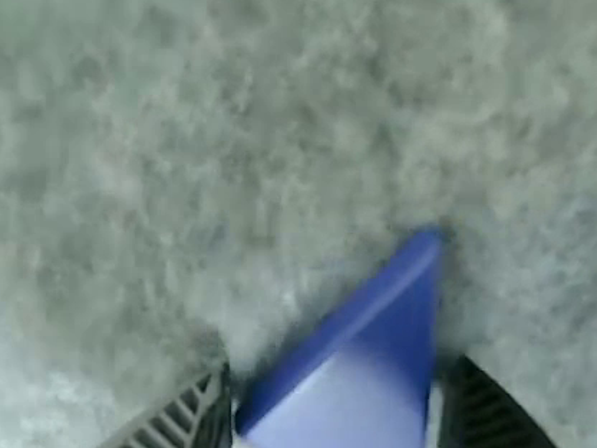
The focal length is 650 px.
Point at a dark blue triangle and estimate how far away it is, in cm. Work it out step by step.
Pixel: (355, 402)
Edge pixels: (275, 368), (432, 382)
Apparent size = sqrt((432 - 275)^2 + (382 - 368)^2) = 158 px
Actual size: about 3.2 cm
Distance = focal length * actual size / apparent size = 650 * 3.2 / 158 = 13.2 cm
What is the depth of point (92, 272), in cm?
12.5
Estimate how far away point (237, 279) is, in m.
0.13
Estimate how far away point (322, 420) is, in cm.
12.7
